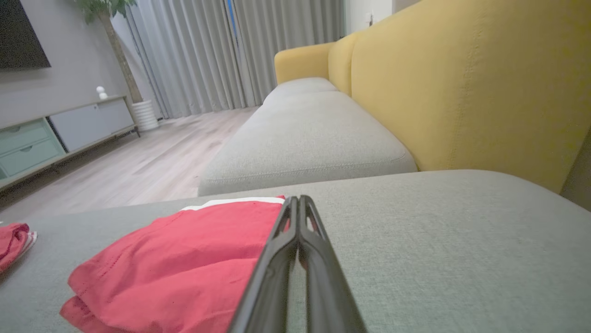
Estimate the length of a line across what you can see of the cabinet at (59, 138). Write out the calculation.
Physical size: about 34.5 cm
Edge pixels: (49, 115), (67, 157)
Apparent size = sqrt((67 - 49)^2 + (157 - 115)^2) = 46 px
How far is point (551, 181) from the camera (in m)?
0.474
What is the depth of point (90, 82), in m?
2.393
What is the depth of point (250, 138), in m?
0.708
